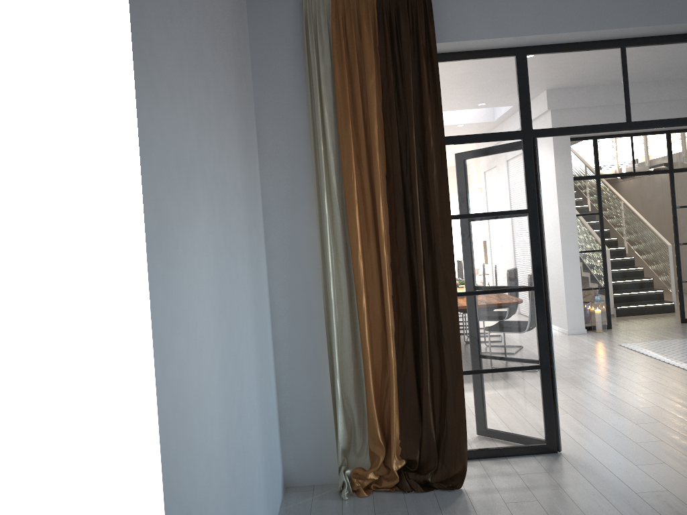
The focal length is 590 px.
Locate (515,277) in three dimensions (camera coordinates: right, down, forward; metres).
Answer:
(1.14, 0.24, 3.95)

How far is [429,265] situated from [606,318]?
572cm

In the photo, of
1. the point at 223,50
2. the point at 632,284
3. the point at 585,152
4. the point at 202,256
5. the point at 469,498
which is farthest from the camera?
the point at 632,284

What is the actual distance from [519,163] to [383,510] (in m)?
2.31

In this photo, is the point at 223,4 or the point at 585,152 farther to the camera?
the point at 585,152

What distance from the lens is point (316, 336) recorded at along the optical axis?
3731 mm

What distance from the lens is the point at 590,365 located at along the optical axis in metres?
6.29

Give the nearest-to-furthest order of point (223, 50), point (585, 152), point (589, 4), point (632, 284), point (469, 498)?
point (223, 50) → point (469, 498) → point (589, 4) → point (585, 152) → point (632, 284)

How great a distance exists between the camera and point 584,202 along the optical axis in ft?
27.3

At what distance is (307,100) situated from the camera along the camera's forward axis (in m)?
3.73

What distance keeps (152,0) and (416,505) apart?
2879 mm

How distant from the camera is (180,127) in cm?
193

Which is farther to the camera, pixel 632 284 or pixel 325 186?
pixel 632 284

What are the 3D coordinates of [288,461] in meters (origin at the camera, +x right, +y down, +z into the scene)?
(-0.34, 1.38, 3.73)

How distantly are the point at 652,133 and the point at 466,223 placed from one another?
574cm

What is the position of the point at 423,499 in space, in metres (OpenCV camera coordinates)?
(0.46, 1.48, 3.41)

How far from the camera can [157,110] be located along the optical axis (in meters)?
1.69

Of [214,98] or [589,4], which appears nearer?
[214,98]

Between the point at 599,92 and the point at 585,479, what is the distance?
8.03ft

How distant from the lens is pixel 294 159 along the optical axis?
3.73 m

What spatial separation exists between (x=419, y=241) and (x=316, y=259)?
653 mm

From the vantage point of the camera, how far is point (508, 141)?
3.94 meters

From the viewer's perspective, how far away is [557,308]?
8.44m
